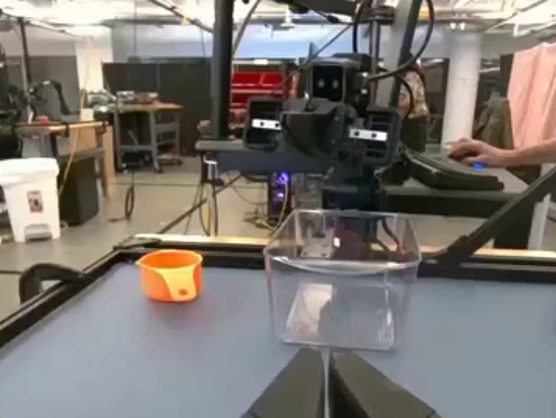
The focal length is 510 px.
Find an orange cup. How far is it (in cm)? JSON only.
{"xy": [170, 267], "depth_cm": 71.6}
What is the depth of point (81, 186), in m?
4.29
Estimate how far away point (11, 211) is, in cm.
367.1
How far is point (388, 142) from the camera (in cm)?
55.8
